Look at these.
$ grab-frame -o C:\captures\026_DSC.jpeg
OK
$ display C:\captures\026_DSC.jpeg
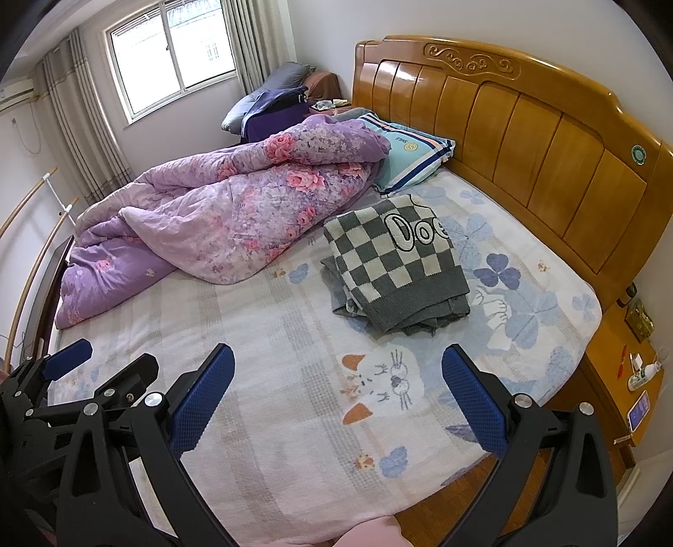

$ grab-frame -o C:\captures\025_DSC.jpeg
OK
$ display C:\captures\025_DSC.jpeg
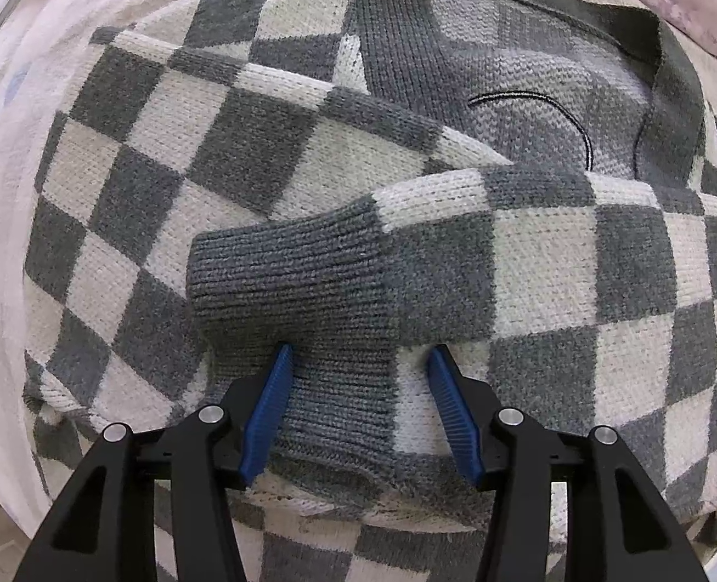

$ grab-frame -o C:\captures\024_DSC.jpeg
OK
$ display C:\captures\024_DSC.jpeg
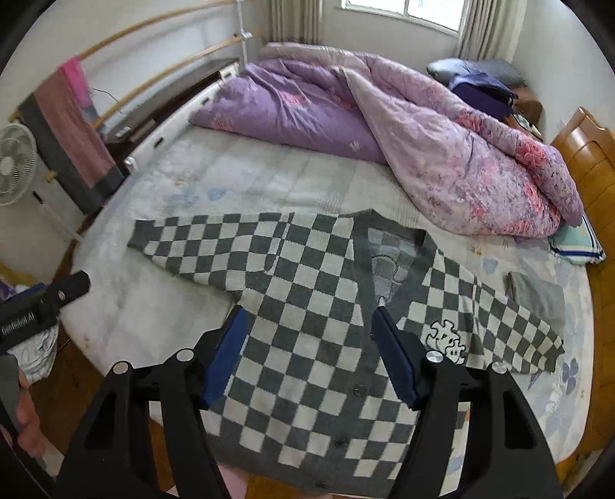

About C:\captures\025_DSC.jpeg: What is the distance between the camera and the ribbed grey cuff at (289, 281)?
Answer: 4.6 inches
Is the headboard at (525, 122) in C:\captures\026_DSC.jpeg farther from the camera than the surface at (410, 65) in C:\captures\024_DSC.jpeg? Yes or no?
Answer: No
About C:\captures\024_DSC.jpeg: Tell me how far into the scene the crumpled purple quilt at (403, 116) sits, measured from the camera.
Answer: 24.0 inches
